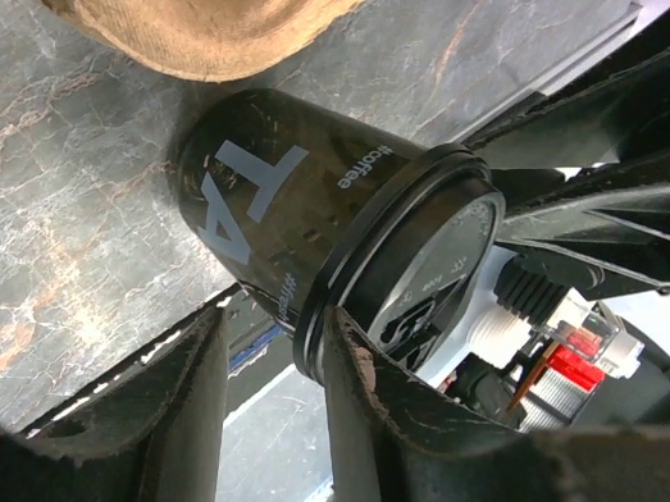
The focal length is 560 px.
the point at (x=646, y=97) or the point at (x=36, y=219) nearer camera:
The point at (x=36, y=219).
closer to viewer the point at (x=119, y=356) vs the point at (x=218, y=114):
The point at (x=218, y=114).
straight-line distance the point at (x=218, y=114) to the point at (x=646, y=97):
16 centimetres.
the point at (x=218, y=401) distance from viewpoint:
12 centimetres.
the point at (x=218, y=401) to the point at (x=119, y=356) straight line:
15 centimetres.
